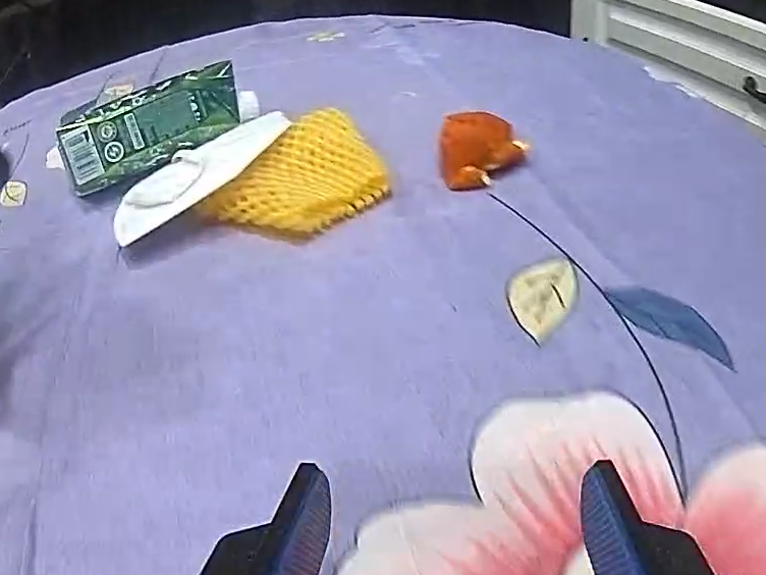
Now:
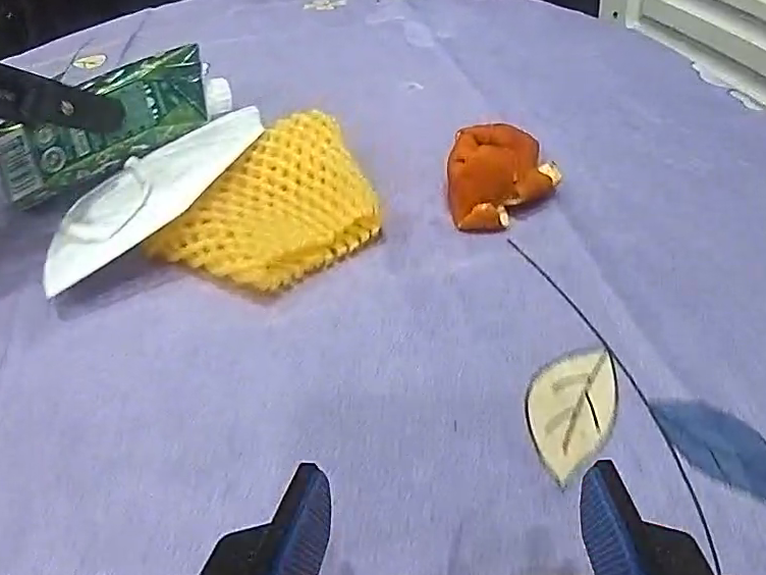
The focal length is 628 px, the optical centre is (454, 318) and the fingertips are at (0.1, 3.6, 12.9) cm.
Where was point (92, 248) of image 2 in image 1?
[156, 210]
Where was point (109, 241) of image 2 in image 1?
[171, 204]
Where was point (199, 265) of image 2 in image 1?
[246, 219]
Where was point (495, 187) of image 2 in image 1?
[477, 154]
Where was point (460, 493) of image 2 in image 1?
[460, 349]
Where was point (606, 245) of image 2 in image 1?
[567, 193]
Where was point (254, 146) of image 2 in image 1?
[284, 135]
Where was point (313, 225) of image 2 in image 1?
[337, 186]
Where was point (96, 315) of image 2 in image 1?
[160, 261]
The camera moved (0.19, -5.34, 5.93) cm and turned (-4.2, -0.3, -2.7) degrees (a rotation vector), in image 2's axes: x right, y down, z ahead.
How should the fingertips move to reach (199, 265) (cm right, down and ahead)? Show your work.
Same point in image 1: (246, 219)
Lens distortion: noticeable, but triangulation still works here
With the camera's turn undone = (246, 219) rotated by (4.2, 0.3, 2.7) degrees = (253, 162)
Disparity in y = 162 - 265 = -103 px
Pixels from centre = 162 - 318 = -156 px
Depth = (focal length * move down - pixels from centre * move ahead) / disparity = (628 * (-5.34) - (-156) * 5.93) / (-103) = (-3353.52 - (-925.08)) / (-103) = -2428.44 / (-103) = 23.6 cm
Right of the camera: about -10.2 cm
Down from the camera: about -2.1 cm
From the fingertips = (right, down, depth) - fingertips = (-10.2, -2.1, 23.6) - (0.1, 3.6, 12.9) = (-10.3, -5.7, 10.7) cm
Would closing now pinch that exact spot? no
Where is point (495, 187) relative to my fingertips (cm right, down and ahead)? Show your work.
Same point in image 1: (477, 154)
Lens distortion: small
With the camera's turn undone = (477, 154) rotated by (4.2, 0.3, 2.7) degrees = (490, 105)
Disparity in y = 105 - 187 = -82 px
Pixels from centre = 105 - 318 = -213 px
Depth = (focal length * move down - pixels from centre * move ahead) / disparity = (628 * (-5.34) - (-213) * 5.93) / (-82) = (-3353.52 - (-1263.09)) / (-82) = -2090.43 / (-82) = 25.5 cm
Right of the camera = (x - centre x) * depth / focal length = (495 - 454) * 25.5 / 628 = 1.7 cm
Down from the camera = (y - centre y) * depth / focal length = (187 - 318) * 25.5 / 628 = -5.3 cm
From the fingertips = (right, down, depth) - fingertips = (1.7, -5.3, 25.5) - (0.1, 3.6, 12.9) = (1.6, -8.9, 12.6) cm
Would closing now pinch that exact spot? no
